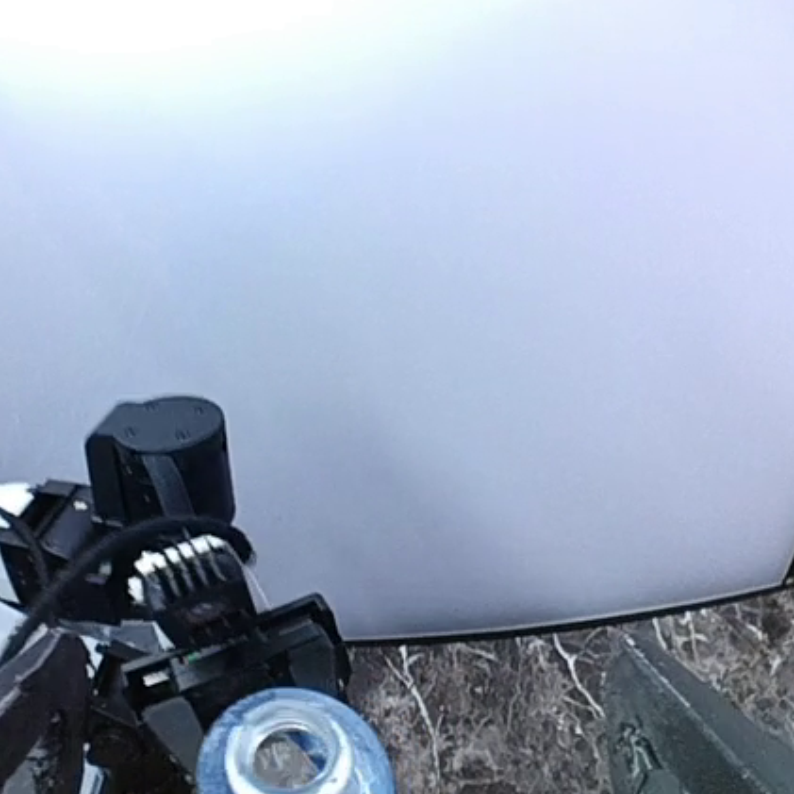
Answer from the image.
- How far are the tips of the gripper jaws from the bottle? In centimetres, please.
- approx 9.6cm
